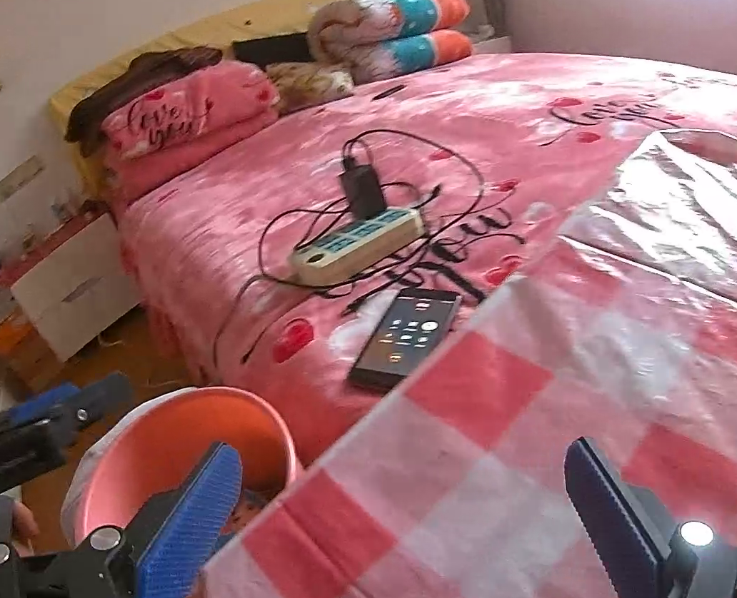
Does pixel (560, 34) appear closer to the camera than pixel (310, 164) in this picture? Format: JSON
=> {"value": false}
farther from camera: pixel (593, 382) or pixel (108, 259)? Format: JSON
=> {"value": "pixel (108, 259)"}
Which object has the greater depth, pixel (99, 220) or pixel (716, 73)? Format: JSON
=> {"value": "pixel (99, 220)"}
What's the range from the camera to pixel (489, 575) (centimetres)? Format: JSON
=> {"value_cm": 14}
